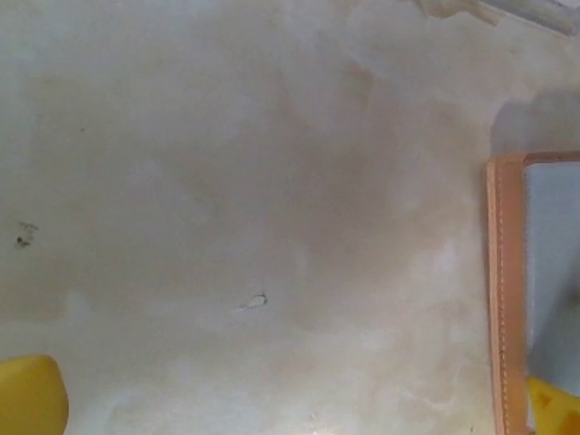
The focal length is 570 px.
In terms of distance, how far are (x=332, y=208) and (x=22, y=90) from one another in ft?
0.275

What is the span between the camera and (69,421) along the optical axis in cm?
12.9

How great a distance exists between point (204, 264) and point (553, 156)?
0.143m

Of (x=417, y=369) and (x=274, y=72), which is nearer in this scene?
(x=274, y=72)

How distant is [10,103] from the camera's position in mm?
124

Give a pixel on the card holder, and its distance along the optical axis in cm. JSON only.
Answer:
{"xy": [579, 223], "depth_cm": 20.6}

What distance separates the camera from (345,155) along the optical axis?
0.166 m

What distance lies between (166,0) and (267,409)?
4.27 inches

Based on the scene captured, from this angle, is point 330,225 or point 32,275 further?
point 330,225

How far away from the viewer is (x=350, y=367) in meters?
0.166

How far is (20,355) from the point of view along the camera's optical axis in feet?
0.410

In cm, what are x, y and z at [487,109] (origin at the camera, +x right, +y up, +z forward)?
(7.1, 3.9, 19.6)

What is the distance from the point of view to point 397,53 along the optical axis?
176 mm

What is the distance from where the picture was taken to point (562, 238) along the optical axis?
0.201 m

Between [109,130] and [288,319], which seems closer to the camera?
[109,130]

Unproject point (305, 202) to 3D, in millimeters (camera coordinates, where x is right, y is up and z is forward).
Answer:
(5, 4, 159)

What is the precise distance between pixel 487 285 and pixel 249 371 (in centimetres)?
9.2

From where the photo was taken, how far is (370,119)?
17.0cm
